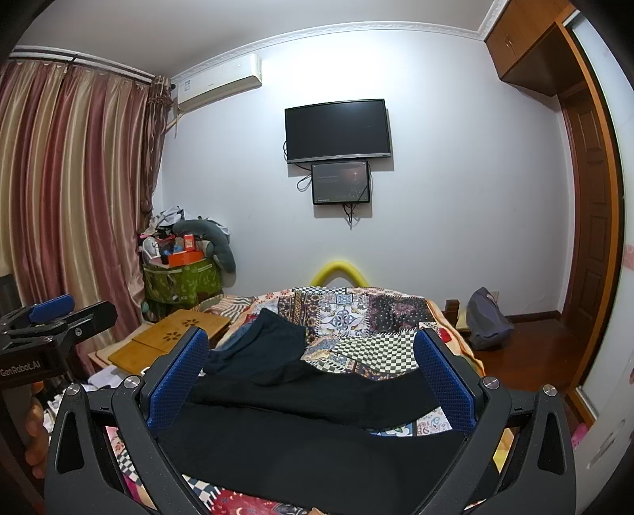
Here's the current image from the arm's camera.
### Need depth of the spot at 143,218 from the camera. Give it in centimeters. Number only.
182.4

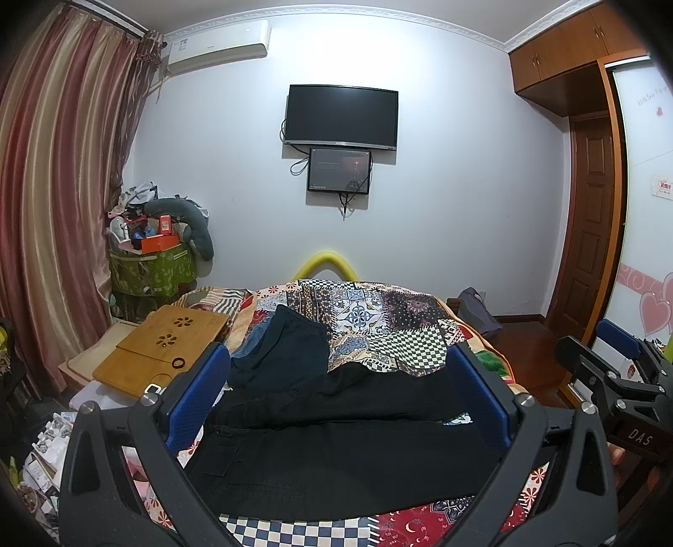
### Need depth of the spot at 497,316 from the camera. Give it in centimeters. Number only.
199.7

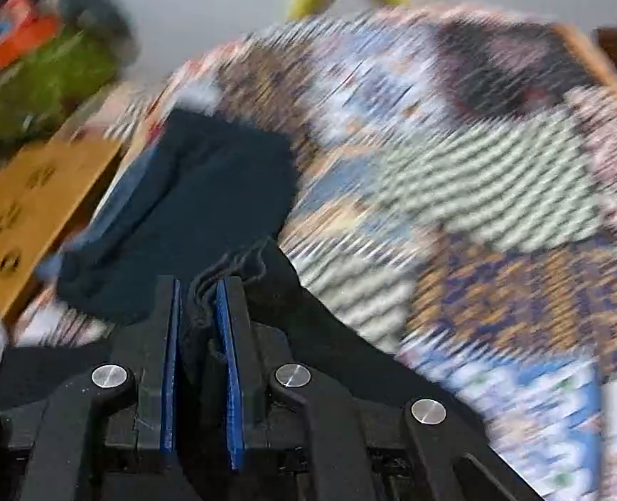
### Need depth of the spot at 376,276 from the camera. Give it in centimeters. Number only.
37.9

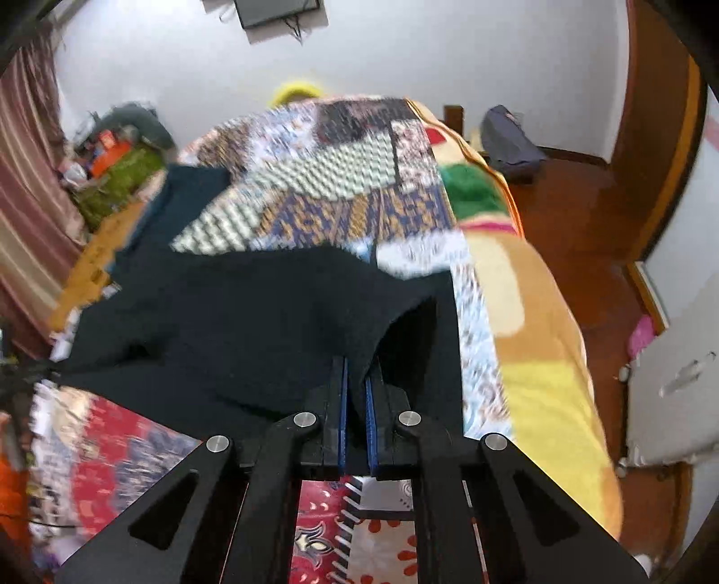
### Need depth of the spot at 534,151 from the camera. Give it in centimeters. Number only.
105.0

